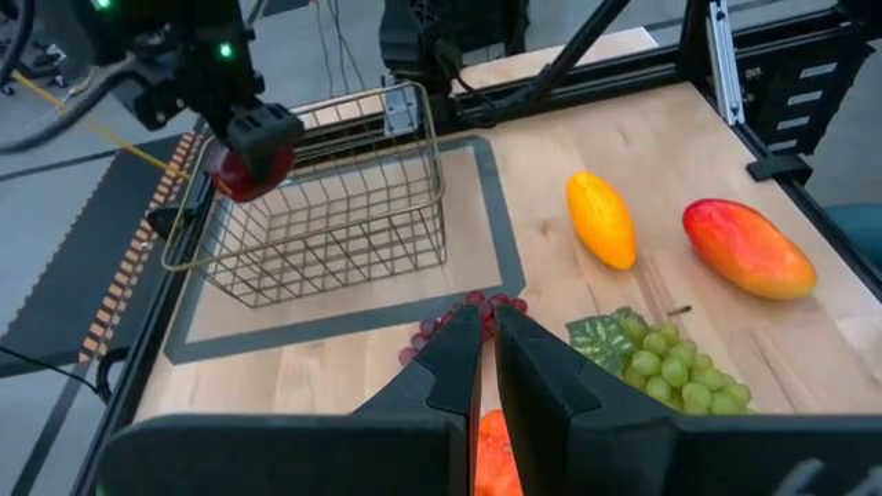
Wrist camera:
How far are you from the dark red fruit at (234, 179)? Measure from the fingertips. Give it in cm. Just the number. 38.9
